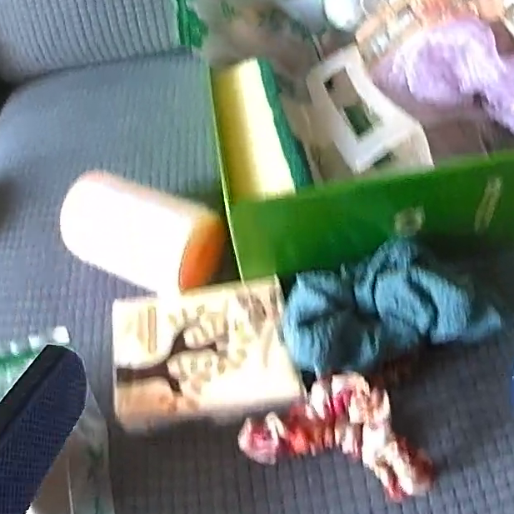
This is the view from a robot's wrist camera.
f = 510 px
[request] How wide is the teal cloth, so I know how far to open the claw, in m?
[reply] 0.04
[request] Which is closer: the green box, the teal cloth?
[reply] teal cloth
